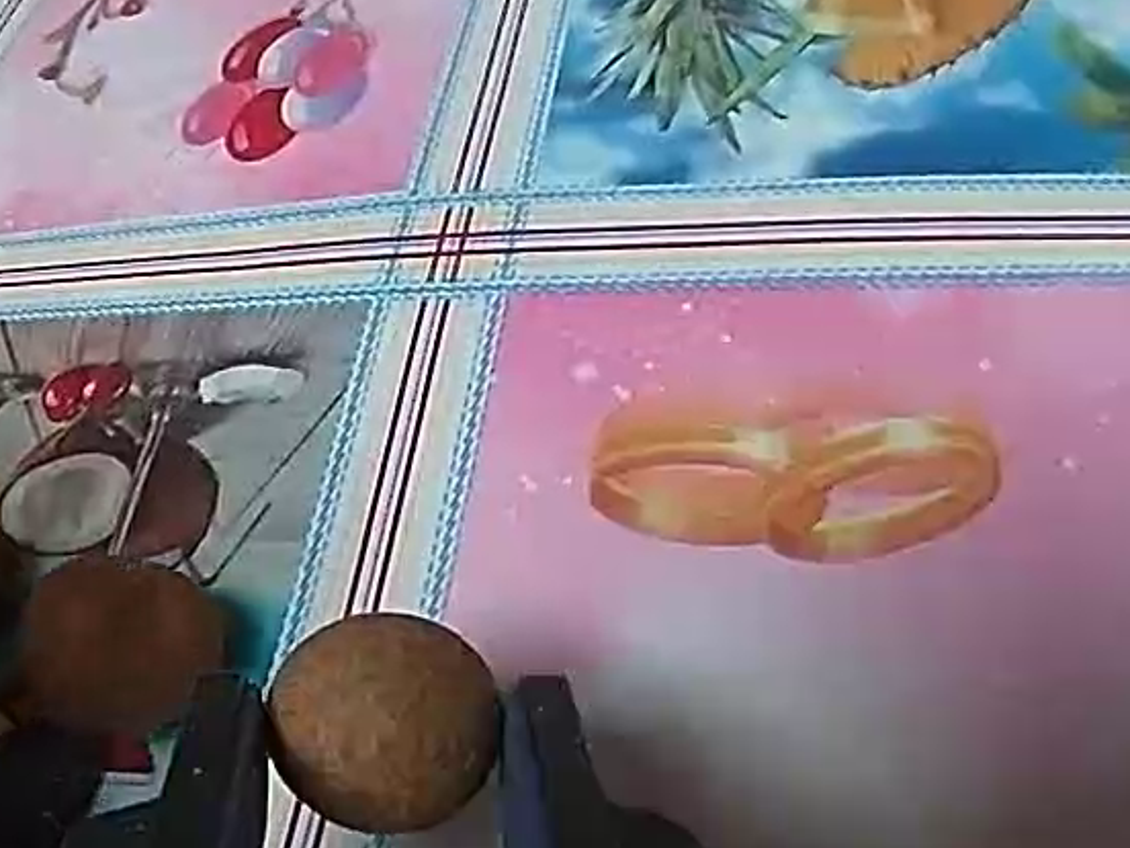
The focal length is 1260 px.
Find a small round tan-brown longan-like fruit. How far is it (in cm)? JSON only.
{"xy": [387, 722], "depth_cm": 11.6}
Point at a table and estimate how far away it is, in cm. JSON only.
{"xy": [909, 148], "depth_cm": 18.7}
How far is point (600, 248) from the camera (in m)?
0.19
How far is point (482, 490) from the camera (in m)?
0.17
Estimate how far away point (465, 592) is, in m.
0.17
